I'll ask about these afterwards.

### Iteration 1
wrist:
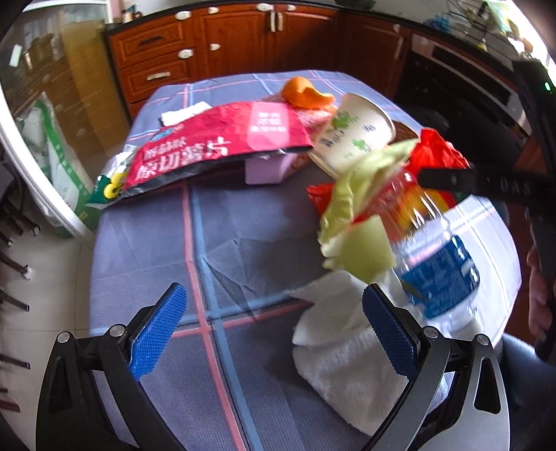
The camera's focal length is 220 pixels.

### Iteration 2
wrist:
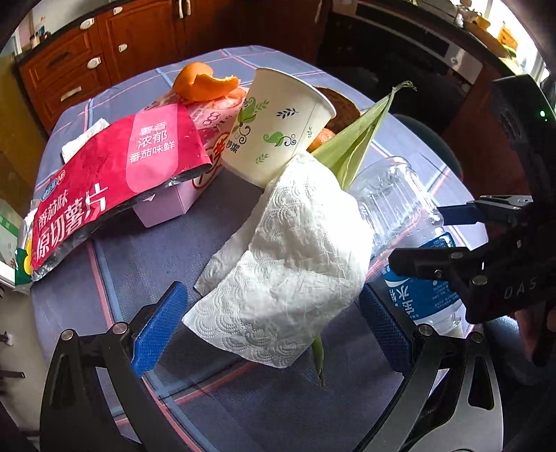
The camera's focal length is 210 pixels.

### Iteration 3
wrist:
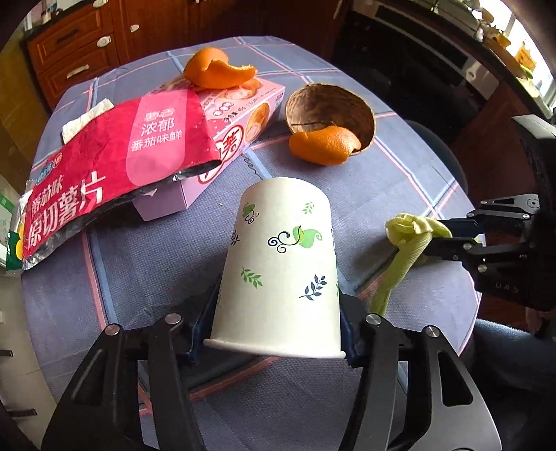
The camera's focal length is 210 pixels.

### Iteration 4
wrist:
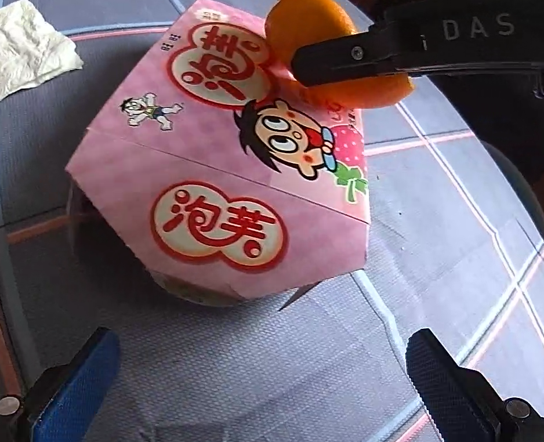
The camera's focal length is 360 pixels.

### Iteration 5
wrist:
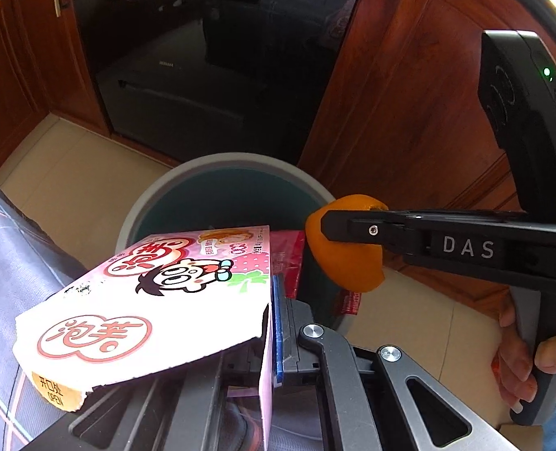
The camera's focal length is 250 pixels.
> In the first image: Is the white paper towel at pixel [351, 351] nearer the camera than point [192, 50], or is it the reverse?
The white paper towel at pixel [351, 351].
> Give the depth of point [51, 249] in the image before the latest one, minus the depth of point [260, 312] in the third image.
0.056 meters.
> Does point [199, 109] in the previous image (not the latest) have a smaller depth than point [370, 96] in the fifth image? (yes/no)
Yes.
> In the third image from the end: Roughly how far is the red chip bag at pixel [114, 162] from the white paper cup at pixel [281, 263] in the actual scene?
0.110 meters.
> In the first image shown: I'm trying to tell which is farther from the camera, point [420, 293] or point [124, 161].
Point [124, 161].
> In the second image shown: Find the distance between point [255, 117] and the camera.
0.128 meters.
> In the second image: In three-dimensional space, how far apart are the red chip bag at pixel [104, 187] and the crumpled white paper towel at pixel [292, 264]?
0.126 meters.
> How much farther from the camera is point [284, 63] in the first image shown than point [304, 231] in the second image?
0.825 meters.
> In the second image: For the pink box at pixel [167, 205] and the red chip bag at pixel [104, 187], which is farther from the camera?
The pink box.
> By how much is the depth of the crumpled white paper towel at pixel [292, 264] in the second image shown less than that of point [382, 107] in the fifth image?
0.255 meters.
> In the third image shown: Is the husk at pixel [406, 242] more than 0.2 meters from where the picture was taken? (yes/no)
No.
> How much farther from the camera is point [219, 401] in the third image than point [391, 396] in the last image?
0.045 meters.
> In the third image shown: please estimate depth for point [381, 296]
0.141 meters.
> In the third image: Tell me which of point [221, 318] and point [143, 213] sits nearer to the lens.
Point [221, 318].
